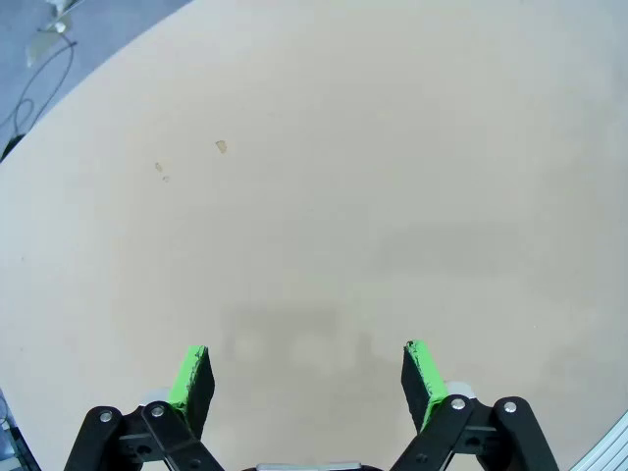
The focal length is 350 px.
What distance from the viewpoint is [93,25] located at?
1321mm

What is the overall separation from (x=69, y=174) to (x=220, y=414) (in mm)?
280

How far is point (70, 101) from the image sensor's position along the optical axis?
0.31 metres

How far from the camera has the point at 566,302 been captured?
239 mm

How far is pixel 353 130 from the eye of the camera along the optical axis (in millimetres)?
269

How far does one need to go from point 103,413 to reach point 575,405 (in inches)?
12.88

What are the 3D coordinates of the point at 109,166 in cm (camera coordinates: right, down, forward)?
(-20.2, -8.4, 28.9)

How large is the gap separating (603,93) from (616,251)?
0.17m

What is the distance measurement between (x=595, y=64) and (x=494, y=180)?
21.1 centimetres

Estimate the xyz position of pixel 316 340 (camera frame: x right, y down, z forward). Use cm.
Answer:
(-0.3, 6.3, 25.5)

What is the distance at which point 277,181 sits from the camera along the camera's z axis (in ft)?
0.89

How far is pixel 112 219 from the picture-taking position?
28.3cm

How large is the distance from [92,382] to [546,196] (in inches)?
16.98

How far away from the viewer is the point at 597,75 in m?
0.25

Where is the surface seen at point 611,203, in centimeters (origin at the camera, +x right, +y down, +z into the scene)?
(26.3, -4.6, 24.1)

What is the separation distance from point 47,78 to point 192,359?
6.824 ft

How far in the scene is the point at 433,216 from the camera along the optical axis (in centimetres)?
25.6

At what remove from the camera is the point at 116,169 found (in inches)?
11.34
